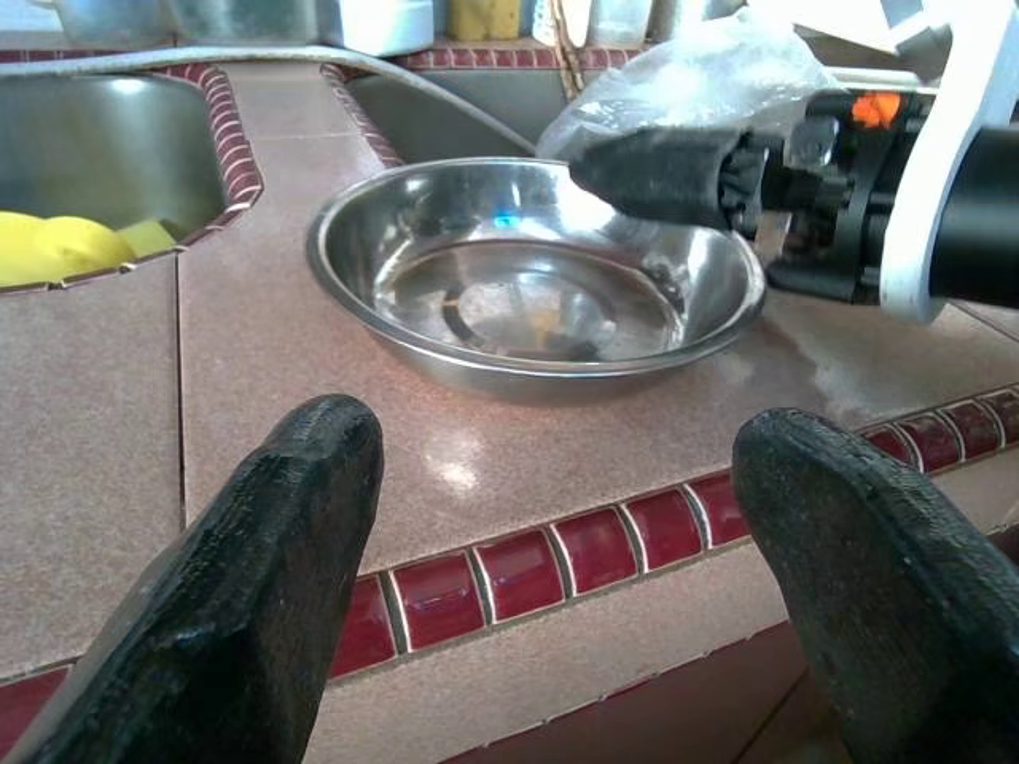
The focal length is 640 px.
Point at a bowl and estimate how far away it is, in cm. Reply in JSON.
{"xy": [494, 274], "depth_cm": 24.1}
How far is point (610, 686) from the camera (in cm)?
18.8
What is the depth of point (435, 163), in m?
0.240
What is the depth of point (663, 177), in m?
0.203
